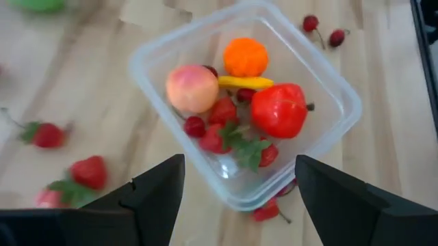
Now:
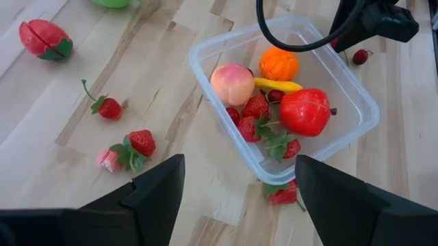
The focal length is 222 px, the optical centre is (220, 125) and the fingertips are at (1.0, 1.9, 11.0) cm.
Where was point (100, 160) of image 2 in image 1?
[37, 203]
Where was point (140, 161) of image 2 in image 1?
[89, 195]
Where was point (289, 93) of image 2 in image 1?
[260, 90]
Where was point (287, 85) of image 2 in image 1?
[256, 81]
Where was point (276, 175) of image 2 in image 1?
[247, 198]
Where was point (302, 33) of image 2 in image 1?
[267, 19]
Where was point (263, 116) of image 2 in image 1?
[231, 122]
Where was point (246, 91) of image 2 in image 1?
[208, 94]
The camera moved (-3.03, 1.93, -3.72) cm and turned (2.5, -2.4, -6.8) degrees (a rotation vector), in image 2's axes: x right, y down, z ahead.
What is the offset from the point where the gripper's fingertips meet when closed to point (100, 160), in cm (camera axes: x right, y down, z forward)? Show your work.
Match in image 1: (37, 203)
Lens distortion: small
Without the rotation = (37, 203) rotated by (-2.5, 2.4, 6.8) degrees = (41, 190)
Parallax in x = 41 - 100 = -59 px
Pixels from centre = 41 - 220 = -179 px
Depth = (focal length · move right - pixels from centre · move ahead) / parallax = (222 · (-3.03) - (-179) · (-3.72)) / (-59) = (-672.66 - 665.88) / (-59) = -1338.54 / (-59) = 22.7 cm
Right of the camera = (x - centre x) · depth / focal length = (100 - 220) · 22.7 / 222 = -12.3 cm
Down from the camera = (y - centre y) · depth / focal length = (160 - 125) · 22.7 / 222 = 3.6 cm
Offset = (right, down, depth) - fingertips = (-12.3, 3.6, 22.7) - (1.0, 1.9, 11.0) = (-13.3, 1.7, 11.7) cm
Would closing now pinch that exact spot? no
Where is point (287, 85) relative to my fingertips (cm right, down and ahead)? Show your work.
Match in image 1: (256, 81)
Lens distortion: small
Without the rotation = (256, 81) rotated by (-2.5, 2.4, 6.8) degrees = (270, 96)
Parallax in x = 270 - 287 = -17 px
Pixels from centre = 270 - 220 = 50 px
Depth = (focal length · move right - pixels from centre · move ahead) / parallax = (222 · (-3.03) - 50 · (-3.72)) / (-17) = (-672.66 - (-186)) / (-17) = -486.66 / (-17) = 28.6 cm
Right of the camera = (x - centre x) · depth / focal length = (287 - 220) · 28.6 / 222 = 8.6 cm
Down from the camera = (y - centre y) · depth / focal length = (85 - 125) · 28.6 / 222 = -5.2 cm
Offset = (right, down, depth) - fingertips = (8.6, -5.2, 28.6) - (1.0, 1.9, 11.0) = (7.6, -7.1, 17.6) cm
Would closing now pinch that exact spot? no
